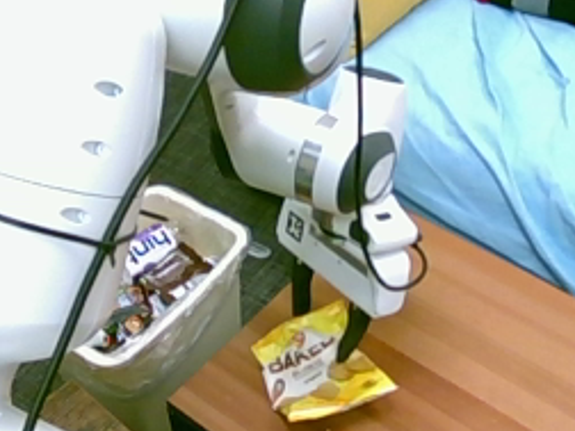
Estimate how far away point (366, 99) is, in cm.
90.7
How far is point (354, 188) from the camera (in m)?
0.87
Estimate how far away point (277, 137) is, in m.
0.88
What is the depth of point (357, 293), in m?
1.01
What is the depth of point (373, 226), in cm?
96.2
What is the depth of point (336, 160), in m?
0.86
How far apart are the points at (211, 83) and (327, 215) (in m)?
0.25
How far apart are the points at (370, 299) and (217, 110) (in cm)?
28.8
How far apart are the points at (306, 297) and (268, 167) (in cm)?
27.1
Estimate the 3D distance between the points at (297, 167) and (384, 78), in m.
0.14
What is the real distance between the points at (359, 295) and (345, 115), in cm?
22.1
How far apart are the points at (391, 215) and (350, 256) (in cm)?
6.9
